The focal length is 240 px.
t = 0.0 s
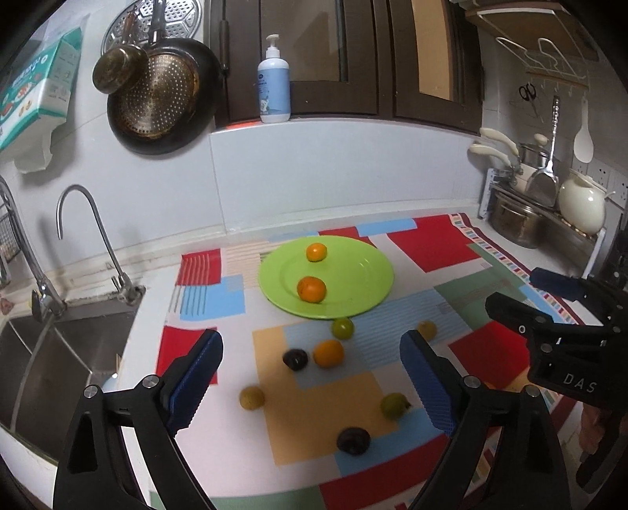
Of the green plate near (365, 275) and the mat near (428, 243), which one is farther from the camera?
mat
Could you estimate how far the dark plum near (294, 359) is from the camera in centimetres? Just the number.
24.7
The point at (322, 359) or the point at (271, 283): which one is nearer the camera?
point at (322, 359)
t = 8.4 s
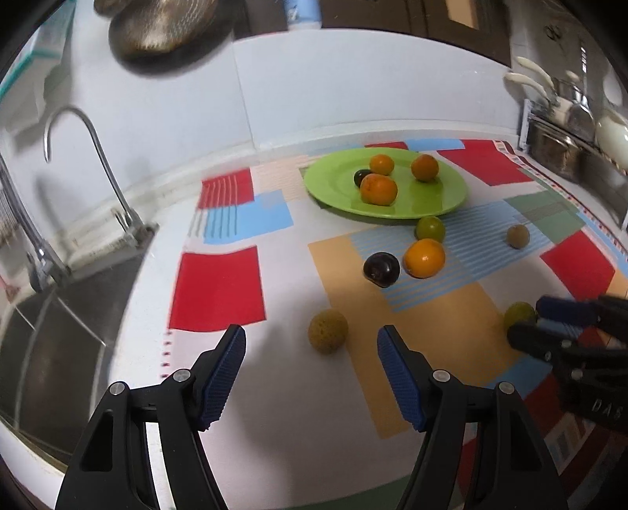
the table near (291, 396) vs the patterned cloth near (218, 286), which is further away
patterned cloth
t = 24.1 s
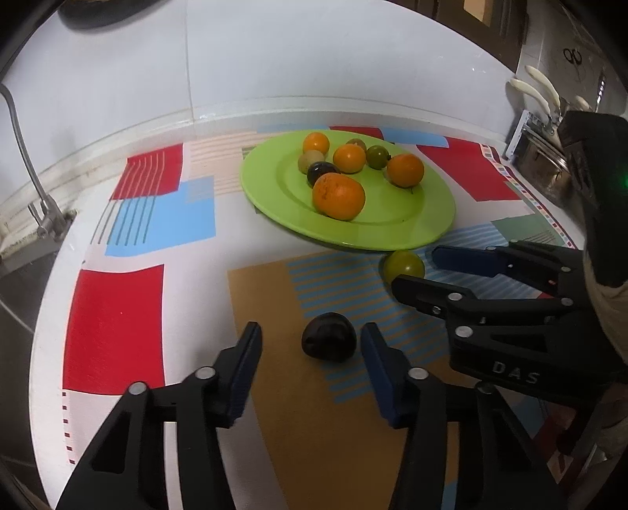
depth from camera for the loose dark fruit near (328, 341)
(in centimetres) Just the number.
11.3
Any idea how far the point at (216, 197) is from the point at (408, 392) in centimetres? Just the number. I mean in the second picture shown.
34.0
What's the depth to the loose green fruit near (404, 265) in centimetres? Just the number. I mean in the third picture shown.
14.5
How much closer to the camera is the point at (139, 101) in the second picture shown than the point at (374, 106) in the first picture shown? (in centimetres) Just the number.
20.6
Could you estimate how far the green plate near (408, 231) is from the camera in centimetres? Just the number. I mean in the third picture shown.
17.8
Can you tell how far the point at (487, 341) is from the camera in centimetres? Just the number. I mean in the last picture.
6.6
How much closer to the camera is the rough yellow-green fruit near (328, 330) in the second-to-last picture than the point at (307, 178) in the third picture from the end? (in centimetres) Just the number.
30.9
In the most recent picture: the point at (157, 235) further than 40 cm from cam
nope
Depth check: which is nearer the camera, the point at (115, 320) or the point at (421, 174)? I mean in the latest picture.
point at (115, 320)
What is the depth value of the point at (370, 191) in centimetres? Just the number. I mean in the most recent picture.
22.6
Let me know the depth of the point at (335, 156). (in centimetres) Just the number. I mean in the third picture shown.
23.1
